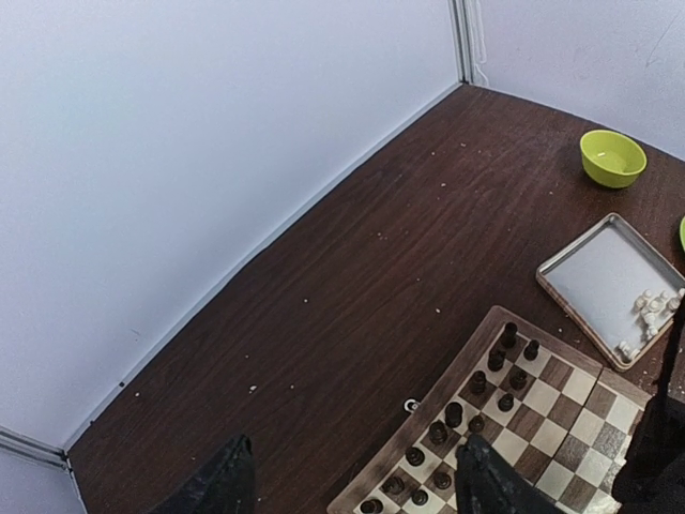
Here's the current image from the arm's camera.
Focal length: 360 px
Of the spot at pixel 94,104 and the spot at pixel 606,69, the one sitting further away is the spot at pixel 606,69.
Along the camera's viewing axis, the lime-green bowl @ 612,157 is 0.473 m out.
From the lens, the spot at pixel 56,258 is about 0.363 m away.
